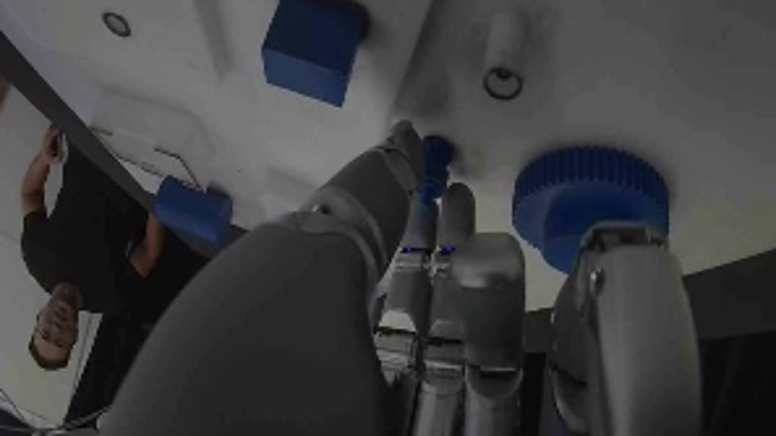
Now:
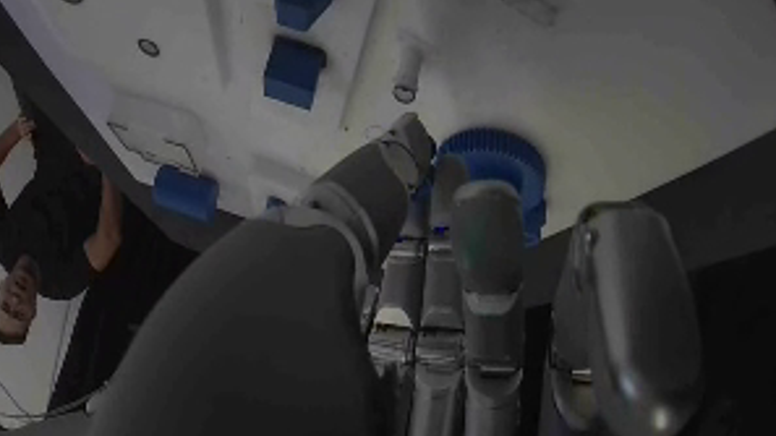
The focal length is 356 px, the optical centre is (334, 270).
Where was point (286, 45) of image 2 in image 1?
[300, 0]
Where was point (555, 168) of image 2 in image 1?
[681, 207]
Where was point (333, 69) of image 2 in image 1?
[379, 41]
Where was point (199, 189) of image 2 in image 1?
[208, 205]
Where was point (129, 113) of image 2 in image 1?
[113, 115]
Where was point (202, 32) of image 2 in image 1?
out of view
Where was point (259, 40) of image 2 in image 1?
out of view
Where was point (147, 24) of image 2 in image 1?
out of view
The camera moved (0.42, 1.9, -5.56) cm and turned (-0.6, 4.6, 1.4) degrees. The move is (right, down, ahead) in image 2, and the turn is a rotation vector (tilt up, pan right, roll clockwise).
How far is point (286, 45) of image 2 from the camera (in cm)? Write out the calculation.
Same point in image 1: (300, 0)
Lens distortion: too large to triangulate
Depth ≈ 12.8 cm
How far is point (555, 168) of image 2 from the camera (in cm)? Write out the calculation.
Same point in image 1: (681, 207)
Lens distortion: too large to triangulate
Depth ≈ 15.0 cm
